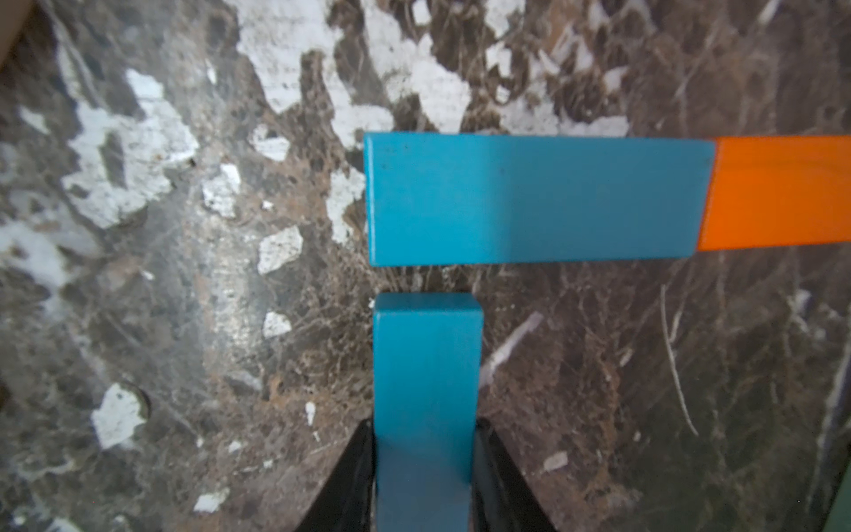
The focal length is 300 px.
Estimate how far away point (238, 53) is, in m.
0.072
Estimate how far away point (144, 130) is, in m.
0.073
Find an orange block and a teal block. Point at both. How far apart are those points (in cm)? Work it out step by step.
Orange block: at (763, 185), depth ≈ 8.1 cm
Teal block: at (427, 327), depth ≈ 7.5 cm
Offset across the image ≈ 9.8 cm
Depth offset = 8.1 - 7.5 = 0.6 cm
Total distance = √(offset across the image² + depth offset²) = √(9.8² + 0.6²) = 9.8 cm
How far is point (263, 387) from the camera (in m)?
0.092
